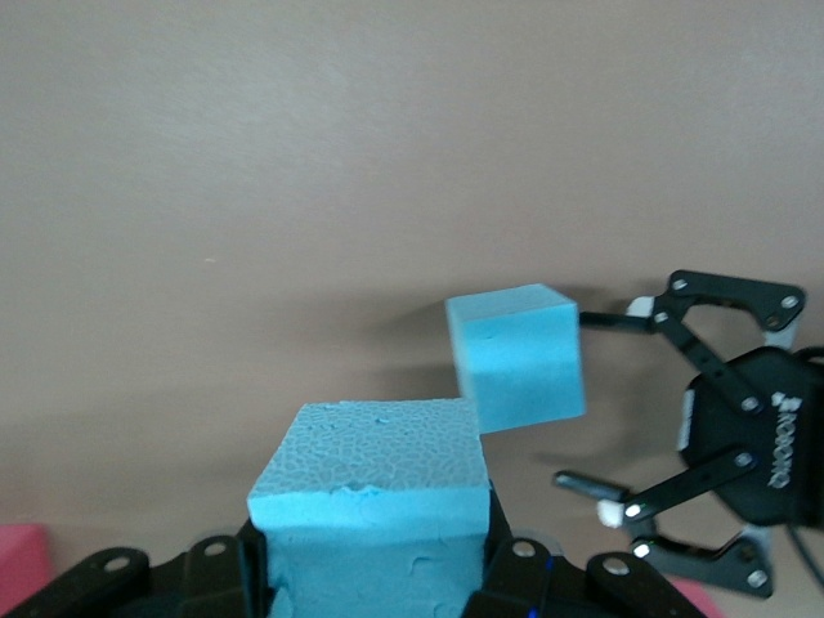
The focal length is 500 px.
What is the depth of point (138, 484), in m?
0.311
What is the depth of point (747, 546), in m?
0.209
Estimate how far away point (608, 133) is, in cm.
28.6
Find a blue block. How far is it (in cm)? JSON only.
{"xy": [516, 348], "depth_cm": 24.5}
